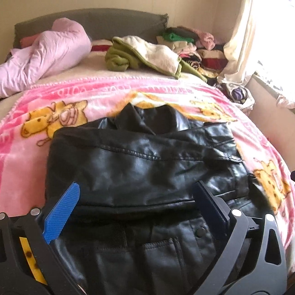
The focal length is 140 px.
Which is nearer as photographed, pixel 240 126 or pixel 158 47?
pixel 240 126

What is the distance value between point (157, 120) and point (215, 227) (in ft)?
1.006

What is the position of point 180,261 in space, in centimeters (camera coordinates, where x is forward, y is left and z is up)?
(14.6, -5.1, -16.1)

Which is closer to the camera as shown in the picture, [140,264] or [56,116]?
[140,264]

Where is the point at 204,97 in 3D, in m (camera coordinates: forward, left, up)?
(0.632, -0.294, 0.249)

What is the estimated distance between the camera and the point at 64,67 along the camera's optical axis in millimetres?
638

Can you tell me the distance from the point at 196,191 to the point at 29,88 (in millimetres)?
747

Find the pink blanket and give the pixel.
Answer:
(10, 163)

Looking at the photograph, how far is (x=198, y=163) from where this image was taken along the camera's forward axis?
0.263 metres

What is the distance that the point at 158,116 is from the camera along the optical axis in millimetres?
370

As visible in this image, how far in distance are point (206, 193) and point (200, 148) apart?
20.1cm

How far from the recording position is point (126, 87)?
520 mm

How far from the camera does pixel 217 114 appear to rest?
509 millimetres

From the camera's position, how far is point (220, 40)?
1304 millimetres

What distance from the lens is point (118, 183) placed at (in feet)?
0.657

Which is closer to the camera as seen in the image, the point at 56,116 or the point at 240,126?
the point at 56,116

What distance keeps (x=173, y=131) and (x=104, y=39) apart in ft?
5.719

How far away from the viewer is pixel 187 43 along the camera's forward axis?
1258 millimetres
